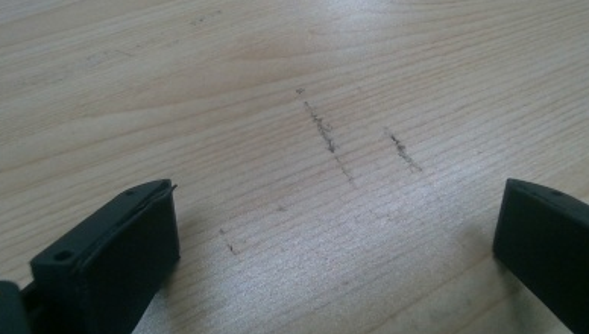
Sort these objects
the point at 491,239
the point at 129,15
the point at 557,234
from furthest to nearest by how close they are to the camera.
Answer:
the point at 129,15, the point at 491,239, the point at 557,234

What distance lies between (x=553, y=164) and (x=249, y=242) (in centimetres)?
10.2

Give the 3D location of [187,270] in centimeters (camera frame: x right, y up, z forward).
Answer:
(-3.1, -3.0, 9.4)

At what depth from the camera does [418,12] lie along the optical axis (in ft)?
0.46

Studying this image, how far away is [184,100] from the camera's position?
12.3 centimetres

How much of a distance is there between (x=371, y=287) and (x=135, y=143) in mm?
90

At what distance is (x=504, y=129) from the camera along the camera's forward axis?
0.11 metres

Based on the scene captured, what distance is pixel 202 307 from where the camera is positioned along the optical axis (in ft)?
0.29

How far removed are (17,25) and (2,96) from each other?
1.58 inches

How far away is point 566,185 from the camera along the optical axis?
0.10 m

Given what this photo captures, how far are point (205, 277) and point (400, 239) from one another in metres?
0.06

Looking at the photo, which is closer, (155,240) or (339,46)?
(155,240)

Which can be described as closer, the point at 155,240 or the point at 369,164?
the point at 155,240

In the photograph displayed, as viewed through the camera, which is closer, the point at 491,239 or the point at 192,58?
the point at 491,239

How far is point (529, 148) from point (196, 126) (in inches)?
4.51

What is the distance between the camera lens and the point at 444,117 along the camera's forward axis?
0.382 ft

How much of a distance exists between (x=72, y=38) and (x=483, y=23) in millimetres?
173

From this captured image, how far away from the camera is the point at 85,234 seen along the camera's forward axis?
6.2 cm

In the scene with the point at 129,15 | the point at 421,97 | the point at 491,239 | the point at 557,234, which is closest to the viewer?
the point at 557,234

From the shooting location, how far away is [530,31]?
13.5cm

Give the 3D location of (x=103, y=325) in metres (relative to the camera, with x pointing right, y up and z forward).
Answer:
(-0.035, -0.029, 0.061)

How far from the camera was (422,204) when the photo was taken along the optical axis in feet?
0.33

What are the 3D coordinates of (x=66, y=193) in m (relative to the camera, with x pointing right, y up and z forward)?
(-0.074, -0.009, 0.107)
